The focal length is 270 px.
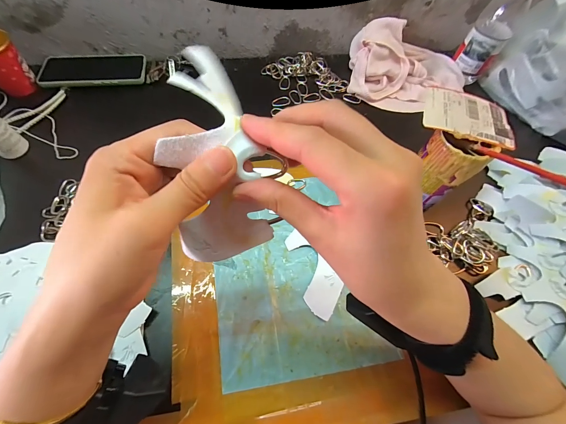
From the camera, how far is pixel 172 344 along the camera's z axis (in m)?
0.290

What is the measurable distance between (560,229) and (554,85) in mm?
254

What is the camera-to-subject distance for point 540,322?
32.2 centimetres

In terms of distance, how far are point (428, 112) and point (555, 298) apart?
26.8 centimetres

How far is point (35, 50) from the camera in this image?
18.09 inches

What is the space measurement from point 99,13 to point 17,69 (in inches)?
6.02

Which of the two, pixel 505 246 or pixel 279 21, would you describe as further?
pixel 279 21

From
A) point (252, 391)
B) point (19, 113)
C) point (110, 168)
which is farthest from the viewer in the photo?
point (19, 113)

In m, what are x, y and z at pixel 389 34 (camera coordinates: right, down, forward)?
(0.191, -0.321, 0.488)

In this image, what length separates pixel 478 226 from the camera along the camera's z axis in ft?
1.245

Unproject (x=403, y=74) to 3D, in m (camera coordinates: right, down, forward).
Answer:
(0.216, -0.246, 0.485)

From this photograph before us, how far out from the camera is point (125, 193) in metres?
0.132

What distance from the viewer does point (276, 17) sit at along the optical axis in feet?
1.554

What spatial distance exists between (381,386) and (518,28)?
596 mm

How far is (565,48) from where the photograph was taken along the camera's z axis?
0.409 meters

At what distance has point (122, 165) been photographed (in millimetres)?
129

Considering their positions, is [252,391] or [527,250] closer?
[252,391]

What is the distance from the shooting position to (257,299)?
12.58 inches

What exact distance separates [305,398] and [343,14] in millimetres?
600

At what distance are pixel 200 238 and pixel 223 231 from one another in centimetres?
1.6

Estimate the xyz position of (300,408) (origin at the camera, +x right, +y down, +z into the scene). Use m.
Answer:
(0.017, 0.204, 0.274)

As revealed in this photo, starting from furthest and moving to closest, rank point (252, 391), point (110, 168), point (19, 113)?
1. point (19, 113)
2. point (252, 391)
3. point (110, 168)

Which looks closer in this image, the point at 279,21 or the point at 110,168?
the point at 110,168
